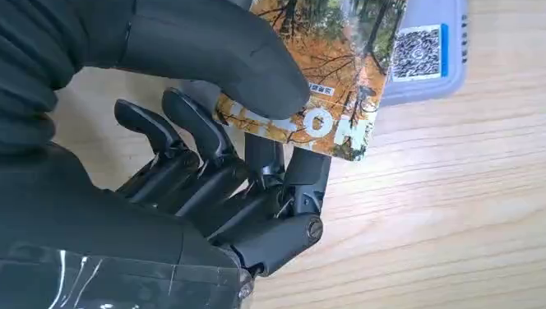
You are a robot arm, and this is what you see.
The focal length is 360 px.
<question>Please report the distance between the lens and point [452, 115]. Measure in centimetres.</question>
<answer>~18.7 cm</answer>
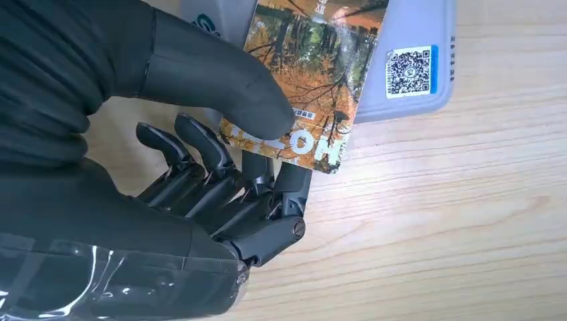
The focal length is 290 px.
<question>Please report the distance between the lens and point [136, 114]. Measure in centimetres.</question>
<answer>~17.3 cm</answer>
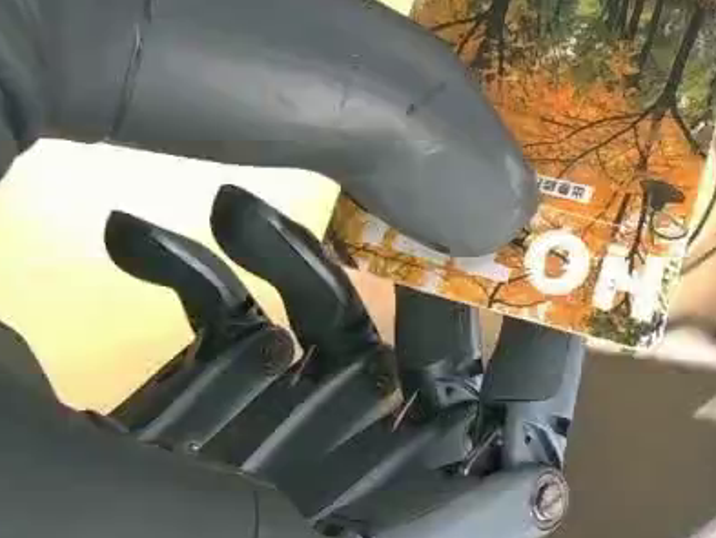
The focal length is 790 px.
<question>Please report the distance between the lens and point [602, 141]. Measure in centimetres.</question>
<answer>~12.2 cm</answer>
